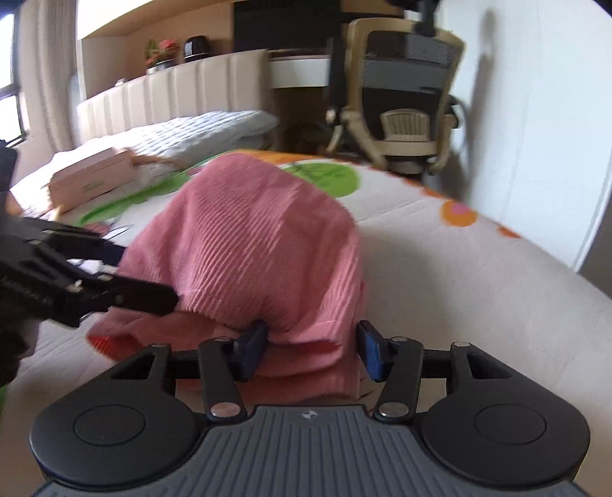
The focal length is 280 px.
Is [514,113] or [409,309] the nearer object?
[409,309]

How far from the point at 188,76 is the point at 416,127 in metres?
1.19

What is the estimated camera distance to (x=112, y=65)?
1.40 meters

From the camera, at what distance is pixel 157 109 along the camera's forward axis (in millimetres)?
1318

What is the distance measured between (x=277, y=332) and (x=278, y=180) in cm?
11.2

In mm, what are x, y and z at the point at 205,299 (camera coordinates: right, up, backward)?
(-53, -20, -138)

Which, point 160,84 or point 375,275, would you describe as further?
point 160,84

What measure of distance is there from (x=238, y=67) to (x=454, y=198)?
123.6cm

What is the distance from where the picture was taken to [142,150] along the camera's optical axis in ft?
2.43

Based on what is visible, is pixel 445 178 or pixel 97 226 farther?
pixel 445 178

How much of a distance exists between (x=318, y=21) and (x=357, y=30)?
981 millimetres

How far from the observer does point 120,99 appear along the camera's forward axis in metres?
1.28

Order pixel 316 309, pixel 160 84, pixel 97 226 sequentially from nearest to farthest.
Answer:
1. pixel 316 309
2. pixel 97 226
3. pixel 160 84

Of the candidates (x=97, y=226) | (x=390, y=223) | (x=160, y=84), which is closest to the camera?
(x=390, y=223)

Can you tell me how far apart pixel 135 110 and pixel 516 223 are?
1959 mm

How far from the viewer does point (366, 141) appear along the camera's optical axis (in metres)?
0.90

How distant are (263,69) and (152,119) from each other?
2.384ft

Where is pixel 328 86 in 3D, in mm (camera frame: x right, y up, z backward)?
(55, 533, -761)

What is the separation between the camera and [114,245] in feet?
0.65

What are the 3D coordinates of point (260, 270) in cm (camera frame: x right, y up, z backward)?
(-2.6, -0.5, -14.9)

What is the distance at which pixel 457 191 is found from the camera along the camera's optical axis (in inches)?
45.80

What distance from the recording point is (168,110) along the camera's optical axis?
1319mm

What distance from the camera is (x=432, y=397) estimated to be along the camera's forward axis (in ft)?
0.45
